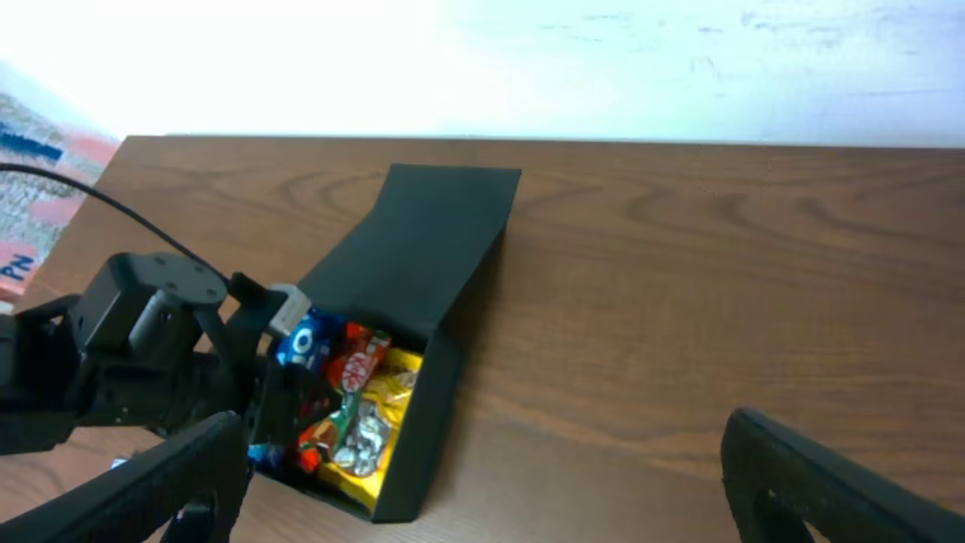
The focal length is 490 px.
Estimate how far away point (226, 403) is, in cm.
37.4
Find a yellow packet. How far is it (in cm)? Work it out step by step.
Pixel: (356, 468)
Opposite edges: (344, 492), (395, 349)
Span in the image = sqrt((395 - 344)^2 + (492 - 349)^2) = 152 px
Actual span: about 14.8 cm
Depth = focal length * actual span / span in the image = 490 * 14.8 / 152 = 47.7 cm
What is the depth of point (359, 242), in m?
0.617
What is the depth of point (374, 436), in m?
0.481
